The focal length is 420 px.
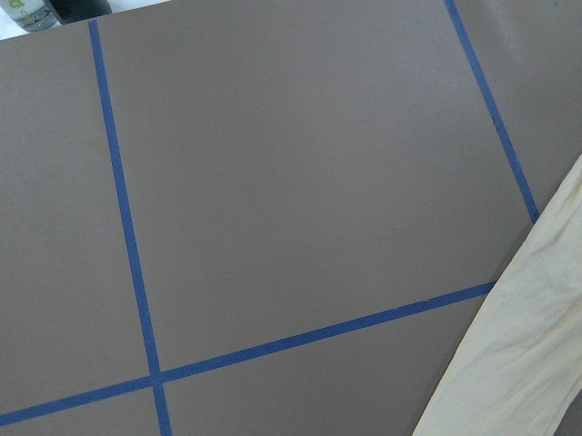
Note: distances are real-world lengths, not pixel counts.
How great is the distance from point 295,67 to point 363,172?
0.457ft

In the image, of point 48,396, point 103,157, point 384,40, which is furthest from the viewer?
point 384,40

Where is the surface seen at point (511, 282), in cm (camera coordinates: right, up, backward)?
(21.4, -6.0, -41.0)

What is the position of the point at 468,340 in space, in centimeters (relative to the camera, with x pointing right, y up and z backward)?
(16.7, -11.3, -39.8)

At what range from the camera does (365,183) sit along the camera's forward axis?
43.5 cm

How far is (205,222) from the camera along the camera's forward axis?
425mm

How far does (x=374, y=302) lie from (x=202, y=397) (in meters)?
0.18

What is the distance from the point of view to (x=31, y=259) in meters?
0.42

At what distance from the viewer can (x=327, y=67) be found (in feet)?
1.52

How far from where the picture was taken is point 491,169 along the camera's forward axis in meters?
0.44

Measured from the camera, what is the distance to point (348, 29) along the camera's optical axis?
0.47 m

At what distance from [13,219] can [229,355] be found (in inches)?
10.15

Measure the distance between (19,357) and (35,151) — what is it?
0.678ft

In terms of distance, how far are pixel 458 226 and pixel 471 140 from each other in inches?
3.76

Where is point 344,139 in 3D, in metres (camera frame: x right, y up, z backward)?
(0.055, 0.085, -0.445)

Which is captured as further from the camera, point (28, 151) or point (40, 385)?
point (28, 151)

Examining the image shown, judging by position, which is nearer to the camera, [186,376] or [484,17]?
[186,376]

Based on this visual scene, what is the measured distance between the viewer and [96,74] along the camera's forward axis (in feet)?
1.51

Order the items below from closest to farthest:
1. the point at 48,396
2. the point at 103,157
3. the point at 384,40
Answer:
the point at 48,396
the point at 103,157
the point at 384,40

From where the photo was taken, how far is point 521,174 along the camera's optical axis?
43.7 centimetres

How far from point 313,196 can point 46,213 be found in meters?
0.27

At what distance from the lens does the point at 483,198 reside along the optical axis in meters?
0.43

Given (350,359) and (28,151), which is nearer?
(350,359)
